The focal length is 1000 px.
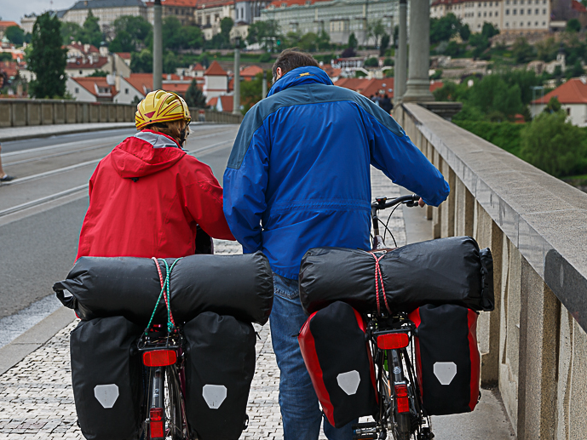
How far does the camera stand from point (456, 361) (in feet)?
11.2

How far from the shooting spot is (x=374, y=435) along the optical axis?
12.2 ft

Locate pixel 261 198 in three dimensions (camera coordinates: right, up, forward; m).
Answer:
(-0.12, 0.08, 3.82)

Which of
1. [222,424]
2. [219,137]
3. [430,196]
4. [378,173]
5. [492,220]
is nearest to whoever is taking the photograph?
[222,424]

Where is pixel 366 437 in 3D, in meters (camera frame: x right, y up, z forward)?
(0.28, -0.82, 3.73)

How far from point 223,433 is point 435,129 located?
29.7ft

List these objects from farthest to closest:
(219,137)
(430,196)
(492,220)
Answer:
(219,137), (492,220), (430,196)

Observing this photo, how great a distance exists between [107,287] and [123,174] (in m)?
0.65

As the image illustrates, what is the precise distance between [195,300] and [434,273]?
0.81 metres

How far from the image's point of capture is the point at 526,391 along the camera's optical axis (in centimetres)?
371

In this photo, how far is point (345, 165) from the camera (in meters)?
3.84

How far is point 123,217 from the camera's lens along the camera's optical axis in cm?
385

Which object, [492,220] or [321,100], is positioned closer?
[321,100]

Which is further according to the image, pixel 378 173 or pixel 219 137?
pixel 219 137

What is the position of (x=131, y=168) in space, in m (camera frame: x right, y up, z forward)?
(-0.61, 0.20, 3.82)

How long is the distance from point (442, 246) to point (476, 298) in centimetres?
21

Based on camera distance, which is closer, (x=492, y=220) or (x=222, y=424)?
(x=222, y=424)

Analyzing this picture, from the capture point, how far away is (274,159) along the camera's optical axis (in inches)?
151

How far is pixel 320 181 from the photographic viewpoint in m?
3.81

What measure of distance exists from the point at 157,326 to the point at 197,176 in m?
0.75

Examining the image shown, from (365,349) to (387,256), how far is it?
1.09 ft

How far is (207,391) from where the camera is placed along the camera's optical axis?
331cm

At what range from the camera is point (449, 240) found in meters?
3.43
